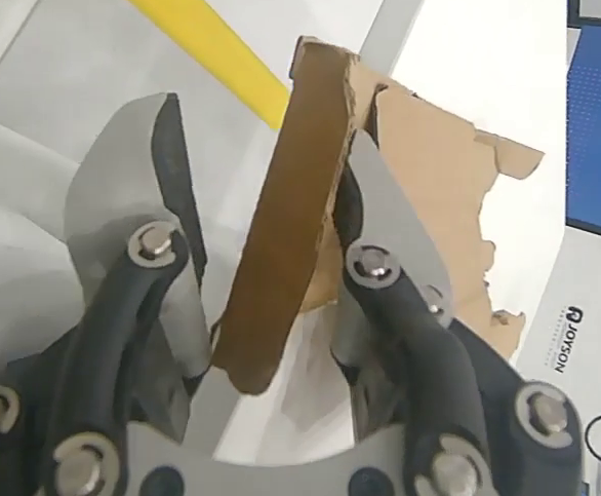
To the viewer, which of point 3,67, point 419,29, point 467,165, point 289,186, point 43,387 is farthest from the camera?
point 3,67

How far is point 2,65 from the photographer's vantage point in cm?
58.2

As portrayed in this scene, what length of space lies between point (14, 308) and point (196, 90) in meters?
0.468

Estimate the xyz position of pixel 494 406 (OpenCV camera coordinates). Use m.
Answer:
(0.029, 0.023, 0.080)

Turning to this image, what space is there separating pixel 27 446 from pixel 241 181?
1024 millimetres

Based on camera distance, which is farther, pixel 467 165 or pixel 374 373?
pixel 467 165

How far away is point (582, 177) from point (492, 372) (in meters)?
3.695

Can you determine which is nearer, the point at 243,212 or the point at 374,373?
the point at 374,373

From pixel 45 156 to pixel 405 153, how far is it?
351mm

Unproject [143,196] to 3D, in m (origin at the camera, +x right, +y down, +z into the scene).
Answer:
(-0.033, -0.010, 0.100)

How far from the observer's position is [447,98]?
8.23 inches

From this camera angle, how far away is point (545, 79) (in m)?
0.371

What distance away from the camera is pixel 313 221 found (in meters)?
0.126

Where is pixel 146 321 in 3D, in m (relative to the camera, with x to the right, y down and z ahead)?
(-0.026, 0.012, 0.085)

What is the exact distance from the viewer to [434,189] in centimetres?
19.4

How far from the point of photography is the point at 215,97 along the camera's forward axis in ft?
3.027

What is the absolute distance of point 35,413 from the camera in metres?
0.076

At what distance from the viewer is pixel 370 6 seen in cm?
126.7

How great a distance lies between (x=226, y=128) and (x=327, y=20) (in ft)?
1.350

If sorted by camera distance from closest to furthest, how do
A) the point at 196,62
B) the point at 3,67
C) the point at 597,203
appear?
the point at 3,67, the point at 196,62, the point at 597,203

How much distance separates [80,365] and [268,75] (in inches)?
40.57

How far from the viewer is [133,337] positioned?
0.268ft
